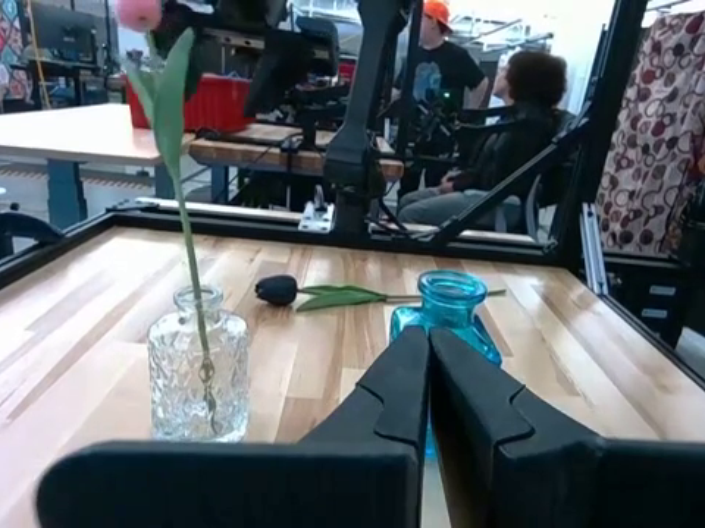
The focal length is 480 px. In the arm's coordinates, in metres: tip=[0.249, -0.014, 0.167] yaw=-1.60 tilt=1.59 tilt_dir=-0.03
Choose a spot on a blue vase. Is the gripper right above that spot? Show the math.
Blue vase: at (451, 291)
Going straight down, the gripper lands: below the picture
Gap right in the picture ≈ 0.036 m
Gap up in the picture ≈ 0.183 m
Picture right, in the arm's axes = (cos(yaw), sin(yaw)) = (cos(-1.60), sin(-1.60)) = (-0.029, -1.000)
Picture up, in the arm's axes = (-sin(yaw), cos(yaw)) = (1.000, -0.029)
Move = gap right * picture right + gap up * picture up = 0.036 * (-0.029, -1.000) + 0.183 * (1.000, -0.029) = (0.182, -0.041) m
New position = tip + move = (0.249, -0.014) + (0.182, -0.041) = (0.431, -0.055) m
Distance to move = sqrt(0.182^2 + (-0.041)^2) = 0.187 m
Lined up (within 0.02 m)? 0.187 >= 0.02, so no
